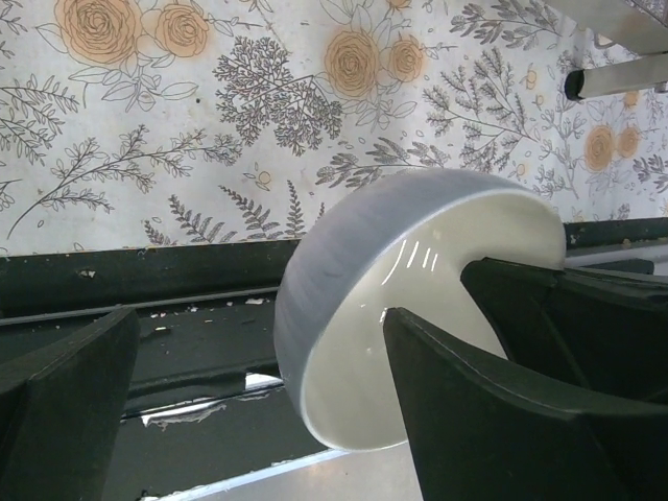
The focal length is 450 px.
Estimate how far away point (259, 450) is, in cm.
29.9
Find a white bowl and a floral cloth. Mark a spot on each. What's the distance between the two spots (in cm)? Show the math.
White bowl: at (340, 268), depth ≈ 13.2 cm
Floral cloth: at (57, 125), depth ≈ 21.9 cm
Offset in the image plane ≈ 14.2 cm
Depth offset = 21.9 - 13.2 = 8.7 cm
Total distance = sqrt(offset in the image plane^2 + depth offset^2) = sqrt(14.2^2 + 8.7^2) = 16.7 cm
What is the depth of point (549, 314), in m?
0.17
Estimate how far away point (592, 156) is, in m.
0.38
